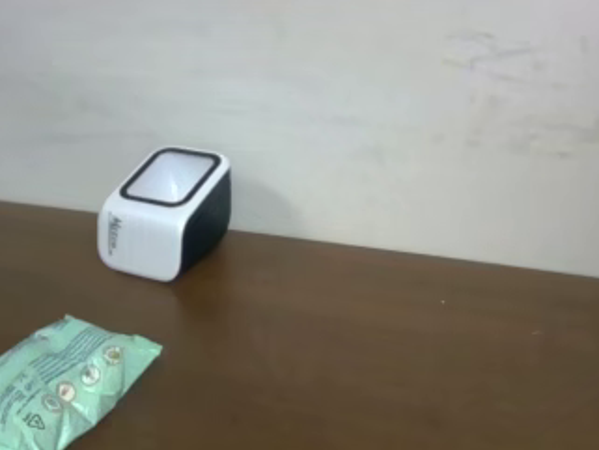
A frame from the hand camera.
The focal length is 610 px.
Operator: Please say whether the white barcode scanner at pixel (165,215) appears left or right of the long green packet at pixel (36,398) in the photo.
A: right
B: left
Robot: A
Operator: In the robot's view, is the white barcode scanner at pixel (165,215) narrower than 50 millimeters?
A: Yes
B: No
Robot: B
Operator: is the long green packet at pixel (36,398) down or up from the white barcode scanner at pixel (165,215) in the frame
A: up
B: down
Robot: B
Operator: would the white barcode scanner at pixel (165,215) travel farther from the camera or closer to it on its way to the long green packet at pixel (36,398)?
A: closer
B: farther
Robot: A
